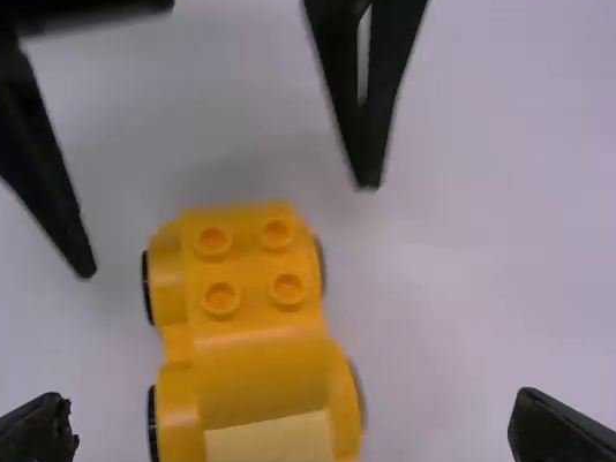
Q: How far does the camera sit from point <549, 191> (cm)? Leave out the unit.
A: 23.1
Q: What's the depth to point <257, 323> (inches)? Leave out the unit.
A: 4.2
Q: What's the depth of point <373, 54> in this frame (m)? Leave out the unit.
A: 0.135
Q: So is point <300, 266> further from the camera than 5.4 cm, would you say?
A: Yes
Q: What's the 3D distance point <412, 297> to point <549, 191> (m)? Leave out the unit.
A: 0.103
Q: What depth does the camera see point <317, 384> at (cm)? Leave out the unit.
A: 11.0
